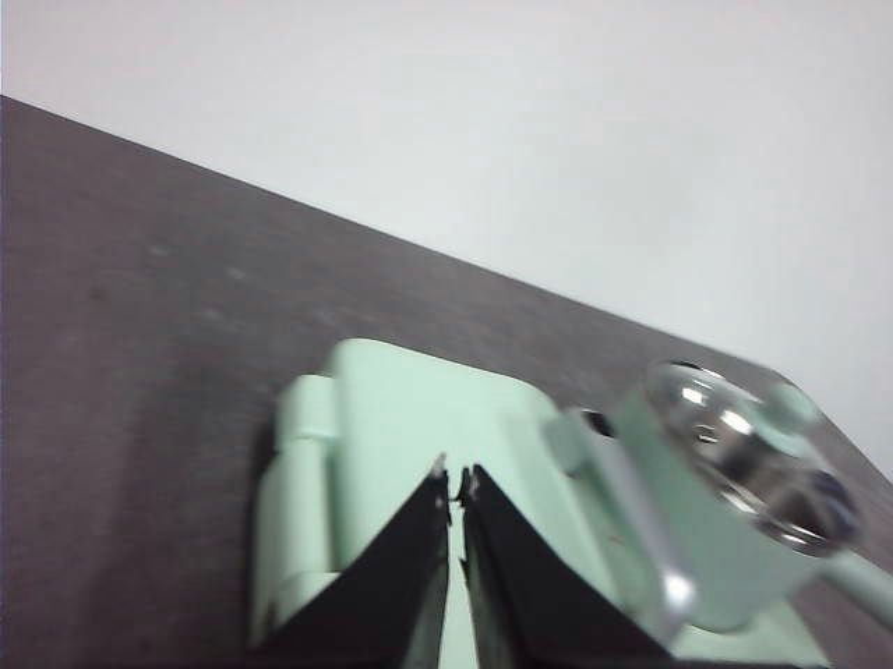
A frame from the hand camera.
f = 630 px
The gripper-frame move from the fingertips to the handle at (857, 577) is 25.3 cm to the right, 21.5 cm down and 21.9 cm forward.
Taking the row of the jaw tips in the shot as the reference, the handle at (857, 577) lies below it.
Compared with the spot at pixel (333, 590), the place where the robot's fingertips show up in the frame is higher.
